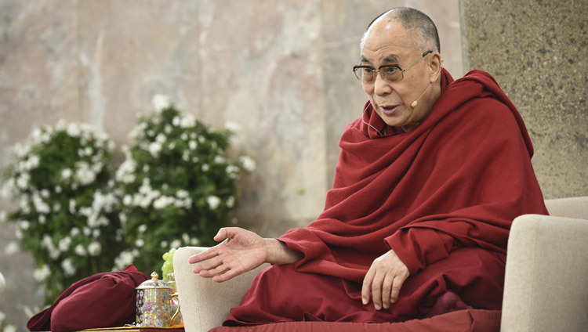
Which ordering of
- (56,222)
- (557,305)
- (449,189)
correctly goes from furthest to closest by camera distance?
(56,222) > (449,189) > (557,305)

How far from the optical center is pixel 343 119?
5.05m

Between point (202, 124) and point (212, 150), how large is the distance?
258mm

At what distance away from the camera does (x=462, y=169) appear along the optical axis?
212cm

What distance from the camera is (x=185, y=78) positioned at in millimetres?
5832

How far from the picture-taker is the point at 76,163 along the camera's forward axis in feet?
17.8

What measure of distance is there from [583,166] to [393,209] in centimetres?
131

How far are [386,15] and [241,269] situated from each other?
42.0 inches

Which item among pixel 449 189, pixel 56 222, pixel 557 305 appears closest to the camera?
pixel 557 305

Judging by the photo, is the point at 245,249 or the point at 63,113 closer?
the point at 245,249

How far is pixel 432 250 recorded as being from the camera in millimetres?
1882

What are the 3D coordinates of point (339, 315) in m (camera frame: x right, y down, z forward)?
(0.13, 0.44, 1.95)

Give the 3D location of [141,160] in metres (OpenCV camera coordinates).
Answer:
(-1.21, -0.04, 5.25)

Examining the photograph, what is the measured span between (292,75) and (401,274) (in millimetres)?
3635

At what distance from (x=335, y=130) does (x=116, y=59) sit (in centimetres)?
221

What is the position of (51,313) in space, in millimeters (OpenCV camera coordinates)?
(-915, 557, 2502)

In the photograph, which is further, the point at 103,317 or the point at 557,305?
the point at 103,317

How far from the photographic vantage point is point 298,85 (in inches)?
208

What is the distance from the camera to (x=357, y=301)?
1.98 meters

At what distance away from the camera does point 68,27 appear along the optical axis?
604 centimetres

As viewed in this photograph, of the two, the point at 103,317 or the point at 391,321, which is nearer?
the point at 391,321

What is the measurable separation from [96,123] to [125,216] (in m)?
1.01

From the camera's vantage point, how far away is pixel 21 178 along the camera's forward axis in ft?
17.7
